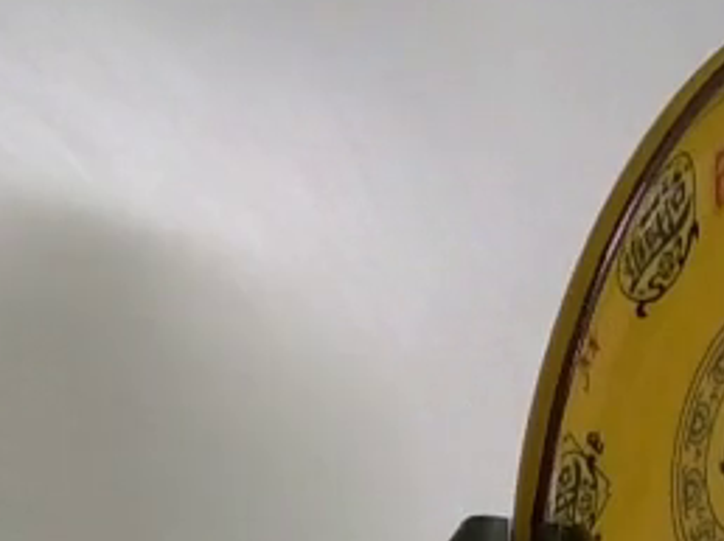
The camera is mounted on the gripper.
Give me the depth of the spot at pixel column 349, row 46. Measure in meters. Approximately 0.366 meters.
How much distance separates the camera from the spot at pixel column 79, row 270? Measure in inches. Around 12.3 inches.
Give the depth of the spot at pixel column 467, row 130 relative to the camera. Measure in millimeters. It's 390 millimeters away.
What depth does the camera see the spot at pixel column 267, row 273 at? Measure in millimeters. 344 millimeters from the camera.
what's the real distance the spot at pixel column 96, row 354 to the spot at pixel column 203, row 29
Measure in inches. Close to 3.9 inches.
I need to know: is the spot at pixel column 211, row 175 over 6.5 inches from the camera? yep
